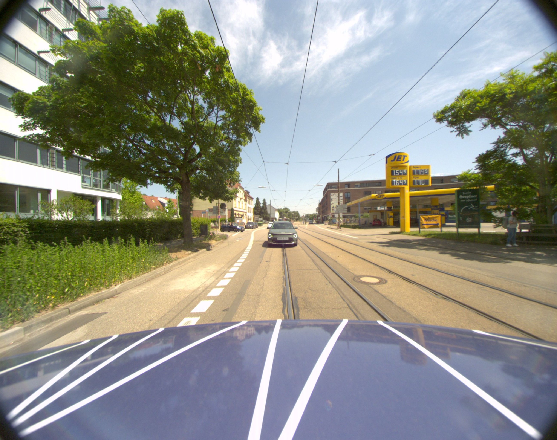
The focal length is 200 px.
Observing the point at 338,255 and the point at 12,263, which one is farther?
the point at 338,255

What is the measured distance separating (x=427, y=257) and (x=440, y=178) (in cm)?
8590

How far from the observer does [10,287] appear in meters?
3.39

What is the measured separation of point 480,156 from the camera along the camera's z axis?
1300 centimetres

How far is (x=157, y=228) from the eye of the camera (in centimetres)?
1378

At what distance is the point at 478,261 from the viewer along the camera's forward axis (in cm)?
753

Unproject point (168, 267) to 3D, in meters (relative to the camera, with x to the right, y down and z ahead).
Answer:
(-4.14, 1.68, 7.25)

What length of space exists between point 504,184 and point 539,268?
33.2 feet

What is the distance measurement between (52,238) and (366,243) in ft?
52.2

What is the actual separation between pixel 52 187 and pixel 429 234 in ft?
96.2

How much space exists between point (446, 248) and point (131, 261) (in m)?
14.4

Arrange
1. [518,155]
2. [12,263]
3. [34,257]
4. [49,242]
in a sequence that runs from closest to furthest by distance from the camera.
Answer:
[12,263], [34,257], [49,242], [518,155]

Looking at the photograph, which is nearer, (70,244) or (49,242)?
(49,242)

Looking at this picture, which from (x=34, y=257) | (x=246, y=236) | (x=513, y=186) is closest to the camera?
(x=34, y=257)

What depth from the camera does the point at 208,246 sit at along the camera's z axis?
1245 cm

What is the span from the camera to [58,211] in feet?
45.9

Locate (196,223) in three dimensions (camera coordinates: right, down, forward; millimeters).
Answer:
(-8470, 141, 19924)

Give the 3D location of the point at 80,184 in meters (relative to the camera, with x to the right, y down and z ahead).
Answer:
(-16.69, -3.15, 16.38)

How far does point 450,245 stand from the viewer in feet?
38.1

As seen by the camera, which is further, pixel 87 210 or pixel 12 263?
pixel 87 210

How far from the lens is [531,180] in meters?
10.6

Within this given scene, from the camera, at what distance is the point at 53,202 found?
14.5 m

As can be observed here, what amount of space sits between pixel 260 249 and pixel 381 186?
79606mm
